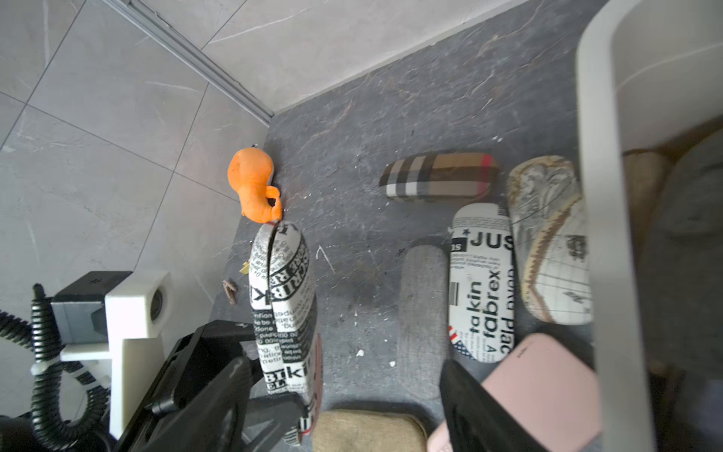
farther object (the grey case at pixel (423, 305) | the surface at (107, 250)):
surface at (107, 250)
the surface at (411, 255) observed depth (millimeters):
328
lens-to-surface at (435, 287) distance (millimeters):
294
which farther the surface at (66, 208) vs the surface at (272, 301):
surface at (66, 208)
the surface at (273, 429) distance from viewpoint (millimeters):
148
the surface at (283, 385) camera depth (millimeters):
150
